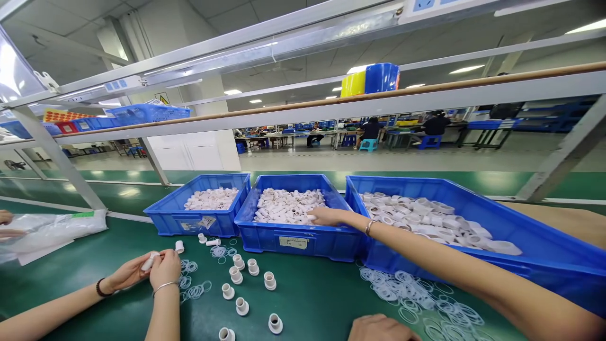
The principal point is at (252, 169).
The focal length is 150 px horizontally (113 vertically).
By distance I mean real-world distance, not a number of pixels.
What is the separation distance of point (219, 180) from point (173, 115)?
1.819 feet

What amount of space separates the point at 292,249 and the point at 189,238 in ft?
1.360

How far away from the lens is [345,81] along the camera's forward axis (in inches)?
13.76

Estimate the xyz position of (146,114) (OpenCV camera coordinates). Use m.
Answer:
(-0.425, -0.292, 0.592)

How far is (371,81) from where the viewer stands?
1.046 feet

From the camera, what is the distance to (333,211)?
0.388m

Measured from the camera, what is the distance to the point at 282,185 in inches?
34.19

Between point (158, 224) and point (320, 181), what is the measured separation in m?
0.810

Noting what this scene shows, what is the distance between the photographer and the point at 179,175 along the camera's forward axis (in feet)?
6.108

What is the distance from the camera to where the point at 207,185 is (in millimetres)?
1015

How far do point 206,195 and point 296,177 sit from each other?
553 millimetres

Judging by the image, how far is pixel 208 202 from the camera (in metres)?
0.825

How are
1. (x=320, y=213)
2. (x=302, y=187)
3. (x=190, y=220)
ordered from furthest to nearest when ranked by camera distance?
(x=302, y=187), (x=190, y=220), (x=320, y=213)

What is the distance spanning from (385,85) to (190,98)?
8.354ft

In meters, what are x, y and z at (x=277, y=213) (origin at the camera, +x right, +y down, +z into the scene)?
(0.105, 0.243, 0.622)

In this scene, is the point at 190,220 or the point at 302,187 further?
the point at 302,187

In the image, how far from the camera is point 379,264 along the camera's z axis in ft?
1.343

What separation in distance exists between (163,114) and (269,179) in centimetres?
67.0

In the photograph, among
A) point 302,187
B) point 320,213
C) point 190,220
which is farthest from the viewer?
point 302,187

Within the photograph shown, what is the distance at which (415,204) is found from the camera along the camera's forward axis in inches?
24.62

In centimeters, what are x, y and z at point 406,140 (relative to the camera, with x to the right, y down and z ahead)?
(481.9, -121.9, 463.2)
